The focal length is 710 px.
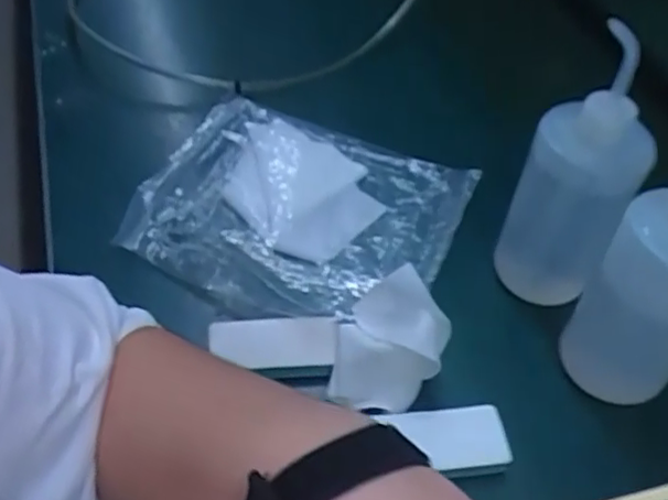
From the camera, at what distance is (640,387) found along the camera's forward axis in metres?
0.47

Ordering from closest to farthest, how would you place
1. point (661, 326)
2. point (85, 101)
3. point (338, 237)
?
point (661, 326) < point (338, 237) < point (85, 101)

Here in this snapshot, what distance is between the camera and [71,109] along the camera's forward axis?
0.66 m

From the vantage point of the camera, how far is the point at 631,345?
0.45 meters

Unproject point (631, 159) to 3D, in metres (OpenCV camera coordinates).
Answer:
(0.176, -0.054, 0.421)

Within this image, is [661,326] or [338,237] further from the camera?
[338,237]

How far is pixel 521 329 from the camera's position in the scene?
0.52m

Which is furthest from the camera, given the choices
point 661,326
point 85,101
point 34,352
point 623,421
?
point 85,101

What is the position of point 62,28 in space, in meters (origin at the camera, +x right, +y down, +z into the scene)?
(-0.269, -0.220, 0.704)

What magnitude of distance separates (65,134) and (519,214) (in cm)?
42.3

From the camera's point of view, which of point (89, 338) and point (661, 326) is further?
point (661, 326)

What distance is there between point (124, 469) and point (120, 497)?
26 millimetres

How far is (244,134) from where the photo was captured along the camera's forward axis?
0.63 m

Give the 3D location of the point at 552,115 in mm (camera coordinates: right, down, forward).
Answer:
(142, -87, 461)

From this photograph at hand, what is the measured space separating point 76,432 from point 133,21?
1.41 meters

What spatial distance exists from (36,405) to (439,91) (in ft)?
1.81

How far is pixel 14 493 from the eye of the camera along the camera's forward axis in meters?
0.31

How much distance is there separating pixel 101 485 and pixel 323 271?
0.743 ft

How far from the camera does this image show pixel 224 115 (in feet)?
2.10

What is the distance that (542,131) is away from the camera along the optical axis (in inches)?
17.72

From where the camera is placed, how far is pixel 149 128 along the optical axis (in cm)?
65.8

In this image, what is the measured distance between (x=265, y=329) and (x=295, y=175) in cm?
15.8

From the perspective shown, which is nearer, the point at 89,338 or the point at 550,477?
the point at 89,338
